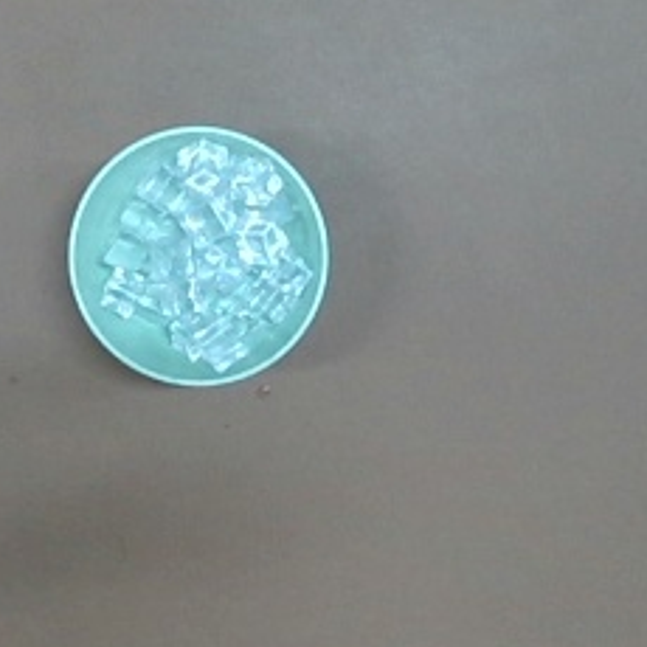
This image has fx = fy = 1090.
Is the ice small enough across to fit a 180 mm opening?

Yes

What distance separates the ice from the camera? I need it in mm. Roughly is fine.

Around 583 mm.

